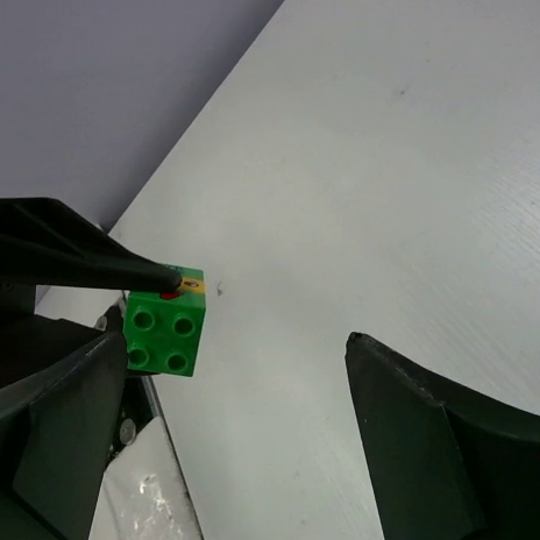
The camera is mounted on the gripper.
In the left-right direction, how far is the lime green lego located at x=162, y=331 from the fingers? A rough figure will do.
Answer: left 3 cm
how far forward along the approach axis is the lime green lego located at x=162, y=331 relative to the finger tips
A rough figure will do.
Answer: 2 cm
